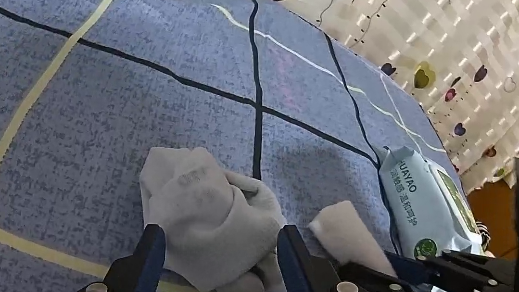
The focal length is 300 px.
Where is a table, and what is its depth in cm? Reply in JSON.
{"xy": [27, 147], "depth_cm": 13.9}
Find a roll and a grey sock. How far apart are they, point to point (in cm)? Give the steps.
Roll: pixel (348, 236), depth ≈ 19.3 cm
Grey sock: pixel (208, 215), depth ≈ 12.4 cm
Difference across the image ≈ 10.3 cm
Depth difference = 19.3 - 12.4 = 6.9 cm
Distance = sqrt(difference across the image^2 + depth difference^2) = sqrt(10.3^2 + 6.9^2) = 12.4 cm
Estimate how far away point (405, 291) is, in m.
0.138
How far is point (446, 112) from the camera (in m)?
0.753
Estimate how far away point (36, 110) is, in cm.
15.4
